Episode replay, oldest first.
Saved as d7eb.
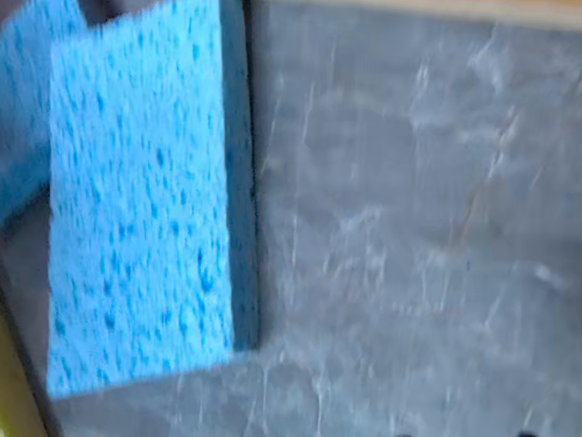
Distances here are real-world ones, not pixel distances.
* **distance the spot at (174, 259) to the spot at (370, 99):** 7.9 cm
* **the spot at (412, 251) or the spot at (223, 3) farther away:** the spot at (223, 3)
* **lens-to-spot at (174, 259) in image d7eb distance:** 20.7 cm
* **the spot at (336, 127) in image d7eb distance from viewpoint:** 19.0 cm
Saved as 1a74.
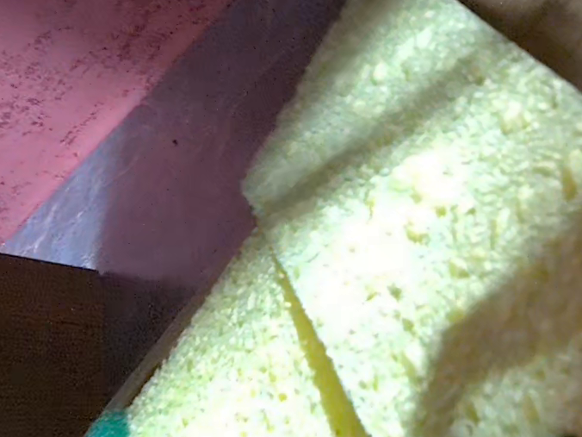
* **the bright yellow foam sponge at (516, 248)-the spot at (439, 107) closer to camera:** the bright yellow foam sponge at (516, 248)
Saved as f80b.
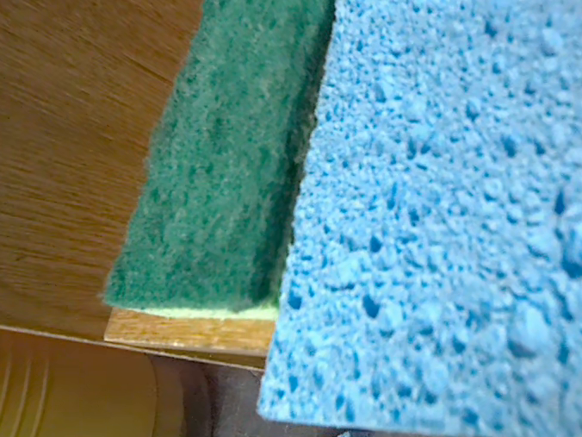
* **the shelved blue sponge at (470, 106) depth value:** 9.6 cm
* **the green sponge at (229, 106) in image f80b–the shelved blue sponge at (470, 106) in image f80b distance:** 8.0 cm
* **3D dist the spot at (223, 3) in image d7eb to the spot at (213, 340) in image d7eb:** 10.7 cm
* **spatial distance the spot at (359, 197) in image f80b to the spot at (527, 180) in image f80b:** 3.7 cm
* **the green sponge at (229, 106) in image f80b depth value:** 16.1 cm
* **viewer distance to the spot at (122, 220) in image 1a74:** 37.4 cm
